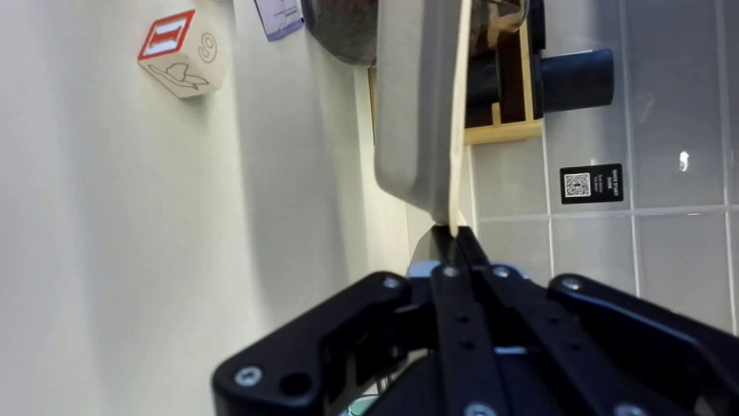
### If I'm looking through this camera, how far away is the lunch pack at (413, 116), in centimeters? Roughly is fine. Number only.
16

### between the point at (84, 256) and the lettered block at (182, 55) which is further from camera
lettered block at (182, 55)

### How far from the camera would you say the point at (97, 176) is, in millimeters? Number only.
187

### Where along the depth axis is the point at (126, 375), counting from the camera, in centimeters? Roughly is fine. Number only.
19

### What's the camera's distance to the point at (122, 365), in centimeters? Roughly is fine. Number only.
19

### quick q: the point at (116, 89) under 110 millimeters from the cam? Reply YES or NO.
NO

